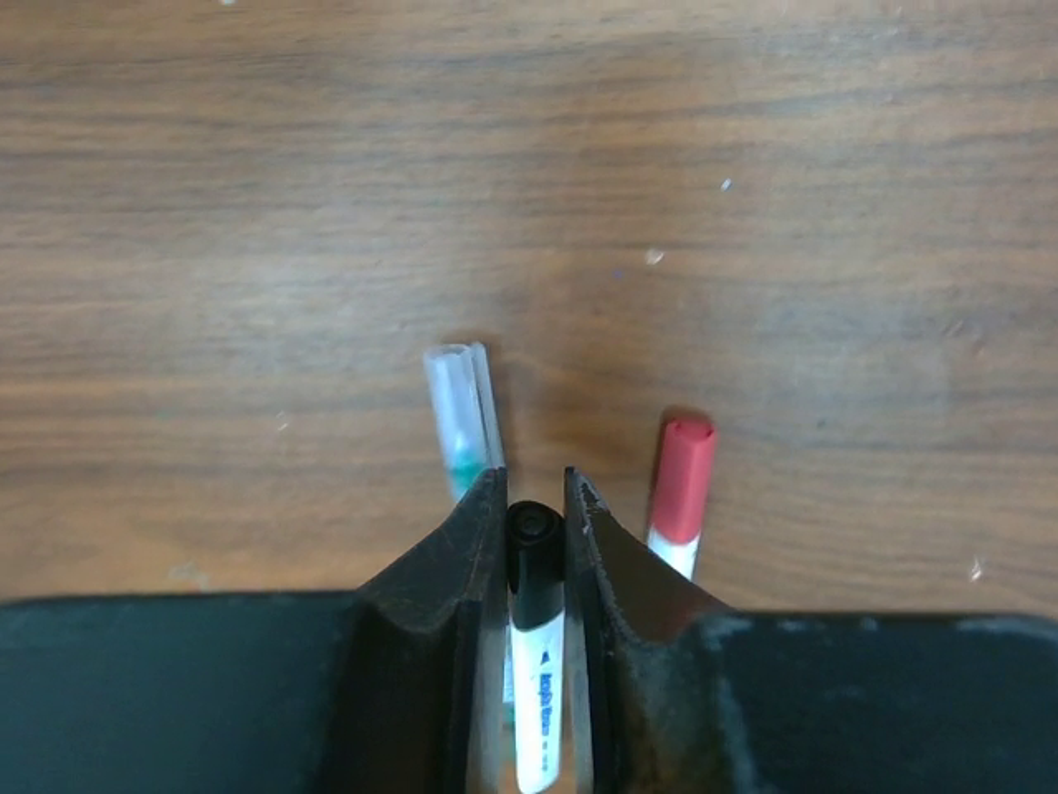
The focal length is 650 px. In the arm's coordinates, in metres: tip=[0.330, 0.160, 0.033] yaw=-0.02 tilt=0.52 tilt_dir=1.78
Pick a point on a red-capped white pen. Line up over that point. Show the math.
Red-capped white pen: at (678, 483)
Going straight down, the gripper lands at: (536, 485)
Offset right in the image ≈ 0.033 m
Offset up in the image ≈ -0.004 m
Image right, in the arm's axes = (cos(yaw), sin(yaw)) = (cos(-0.02), sin(-0.02)) = (1.000, -0.020)
Image up, in the arm's axes = (-sin(yaw), cos(yaw)) = (0.020, 1.000)
Move = offset right · image right + offset up · image up = 0.033 · (1.000, -0.020) + (-0.004) · (0.020, 1.000) = (0.033, -0.005) m
Target = tip + move = (0.330, 0.160) + (0.033, -0.005) = (0.363, 0.155) m
Length of the move = √(0.033² + (-0.005)²) = 0.033 m
Lined up before the move (within 0.02 m)? 0.033 ≥ 0.02, so no
